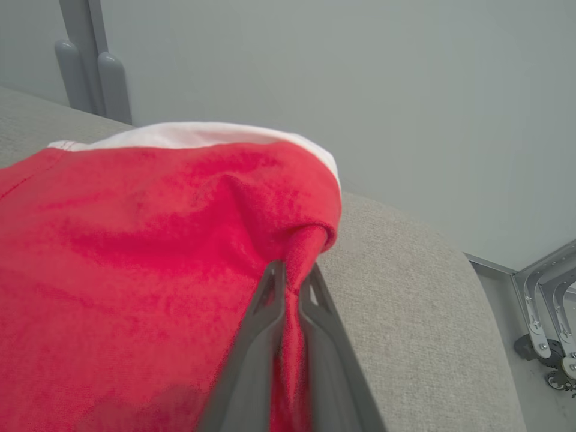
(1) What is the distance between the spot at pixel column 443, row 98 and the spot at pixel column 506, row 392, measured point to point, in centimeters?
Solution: Straight line: 40.7 centimeters.
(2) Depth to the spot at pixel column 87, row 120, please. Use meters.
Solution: I'd say 0.237 meters.
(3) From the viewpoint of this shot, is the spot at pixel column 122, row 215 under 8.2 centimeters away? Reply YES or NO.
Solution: NO
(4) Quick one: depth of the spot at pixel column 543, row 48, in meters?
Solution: Depth: 0.383 meters.
